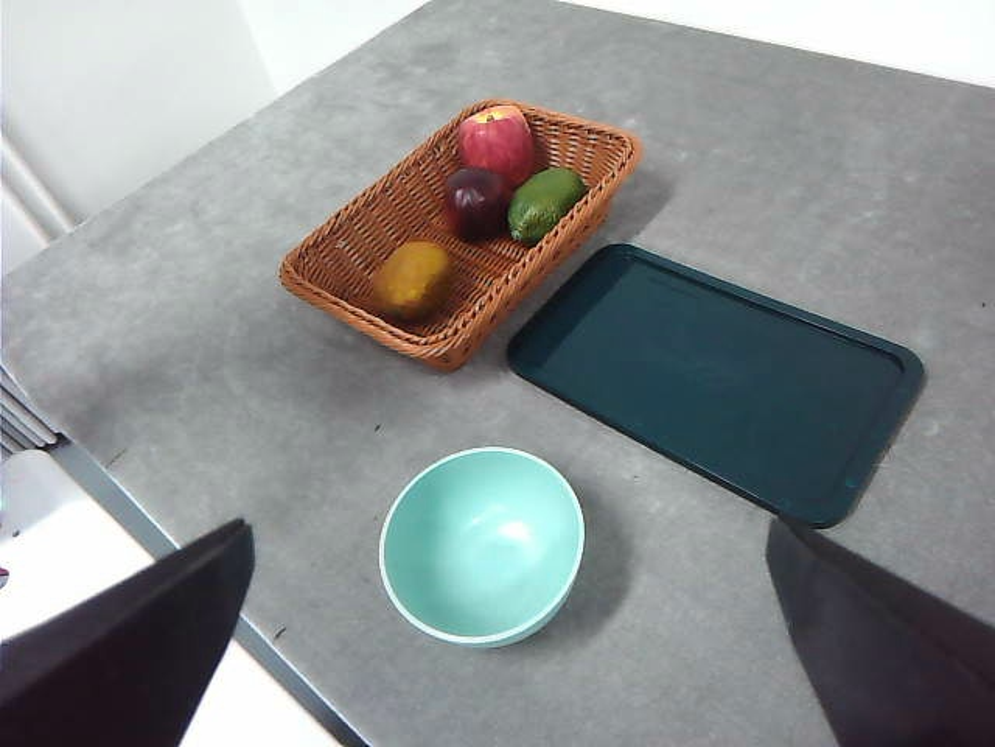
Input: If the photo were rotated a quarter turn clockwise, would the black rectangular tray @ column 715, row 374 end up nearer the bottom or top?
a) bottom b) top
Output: a)
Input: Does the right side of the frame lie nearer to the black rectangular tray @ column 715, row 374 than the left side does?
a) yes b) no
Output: a)
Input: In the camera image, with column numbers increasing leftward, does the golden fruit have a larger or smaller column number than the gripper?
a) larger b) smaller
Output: a)
